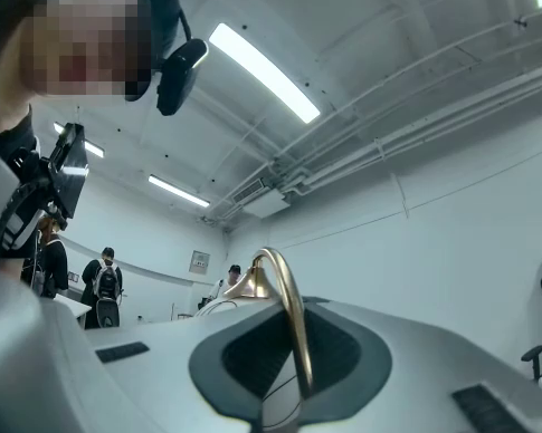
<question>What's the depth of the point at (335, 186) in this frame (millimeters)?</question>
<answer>about 2373 millimeters</answer>
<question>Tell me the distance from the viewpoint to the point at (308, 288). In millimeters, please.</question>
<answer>about 2119 millimeters</answer>
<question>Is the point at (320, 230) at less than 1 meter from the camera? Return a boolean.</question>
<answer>false</answer>
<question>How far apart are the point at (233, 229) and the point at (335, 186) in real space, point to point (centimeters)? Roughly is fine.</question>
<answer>about 297 centimeters</answer>
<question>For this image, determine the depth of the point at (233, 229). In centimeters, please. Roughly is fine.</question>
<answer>about 445 centimeters</answer>
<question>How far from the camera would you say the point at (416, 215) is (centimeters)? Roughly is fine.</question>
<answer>about 135 centimeters</answer>
